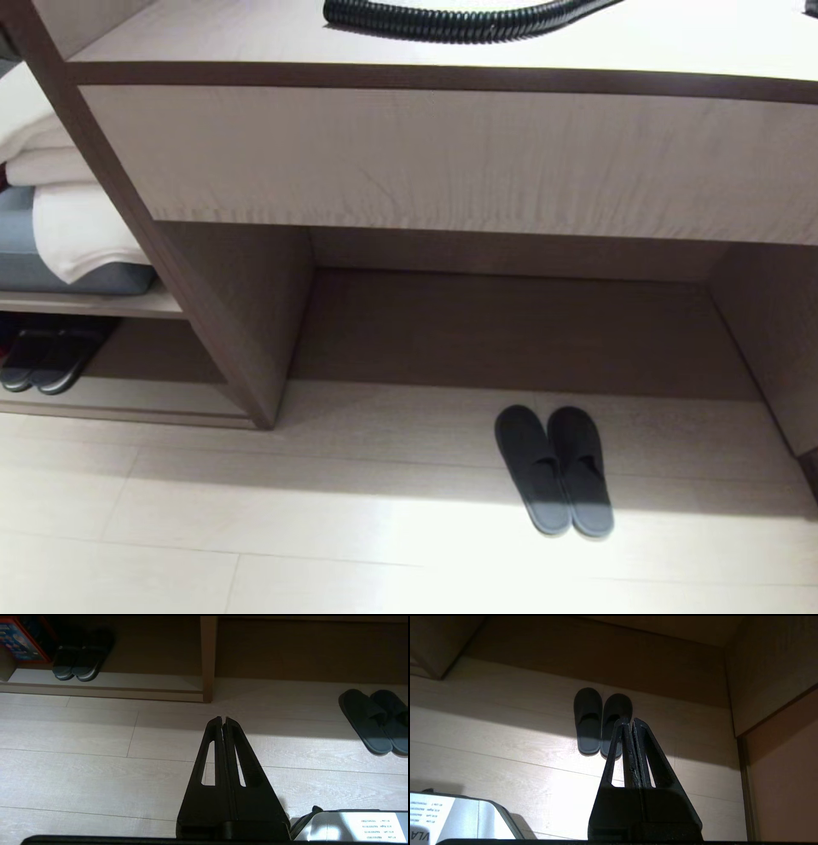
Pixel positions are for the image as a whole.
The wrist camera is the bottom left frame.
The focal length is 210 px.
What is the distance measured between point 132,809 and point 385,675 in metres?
1.15

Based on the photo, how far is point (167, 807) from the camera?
2.183ft

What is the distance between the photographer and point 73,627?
0.91m

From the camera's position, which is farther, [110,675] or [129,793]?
[110,675]

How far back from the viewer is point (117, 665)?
0.84 meters

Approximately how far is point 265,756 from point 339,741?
0.922 feet

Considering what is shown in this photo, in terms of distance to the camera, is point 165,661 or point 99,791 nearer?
point 99,791

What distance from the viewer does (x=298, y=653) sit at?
948mm

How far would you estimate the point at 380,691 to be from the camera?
816 millimetres

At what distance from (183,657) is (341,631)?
31.10 inches

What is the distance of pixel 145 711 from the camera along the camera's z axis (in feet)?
2.72

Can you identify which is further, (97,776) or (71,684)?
(71,684)

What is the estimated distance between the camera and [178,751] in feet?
2.46

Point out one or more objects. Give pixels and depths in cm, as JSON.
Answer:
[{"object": "slippers", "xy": [374, 720], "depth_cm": 75.6}, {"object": "shoe shelf", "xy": [105, 681], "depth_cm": 80.8}, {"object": "floor", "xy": [96, 743], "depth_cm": 77.0}]

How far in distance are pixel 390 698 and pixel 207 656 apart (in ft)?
2.35

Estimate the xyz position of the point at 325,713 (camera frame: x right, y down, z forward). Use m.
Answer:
(0.472, -0.073, 0.806)

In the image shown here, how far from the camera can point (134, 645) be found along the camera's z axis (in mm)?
891

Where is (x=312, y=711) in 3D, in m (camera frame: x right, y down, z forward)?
(0.424, -0.080, 0.810)
